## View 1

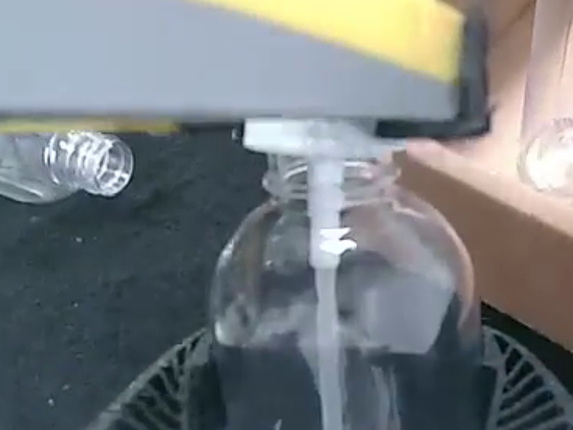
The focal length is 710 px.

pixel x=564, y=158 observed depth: 21.1 cm
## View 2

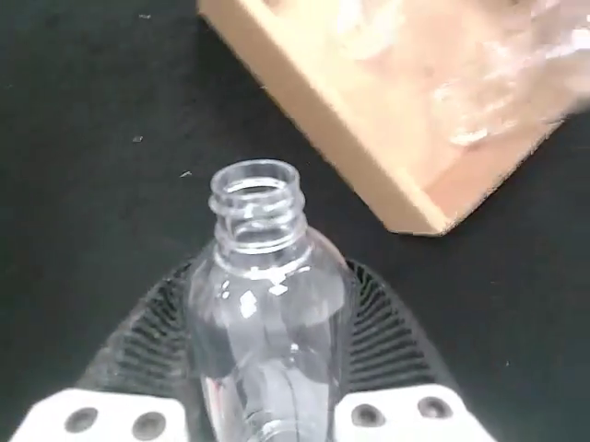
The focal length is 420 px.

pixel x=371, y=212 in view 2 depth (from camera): 22.4 cm
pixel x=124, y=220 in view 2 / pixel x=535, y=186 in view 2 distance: 22.7 cm
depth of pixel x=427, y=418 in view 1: 10.7 cm
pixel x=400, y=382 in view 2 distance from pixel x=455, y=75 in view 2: 20.3 cm
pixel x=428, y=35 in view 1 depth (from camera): 9.4 cm
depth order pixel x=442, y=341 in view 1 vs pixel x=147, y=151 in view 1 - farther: pixel x=147, y=151 in view 1
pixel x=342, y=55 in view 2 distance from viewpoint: 22.6 cm
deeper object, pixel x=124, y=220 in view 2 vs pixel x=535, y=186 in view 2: pixel x=535, y=186 in view 2
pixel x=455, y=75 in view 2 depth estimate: 23.8 cm
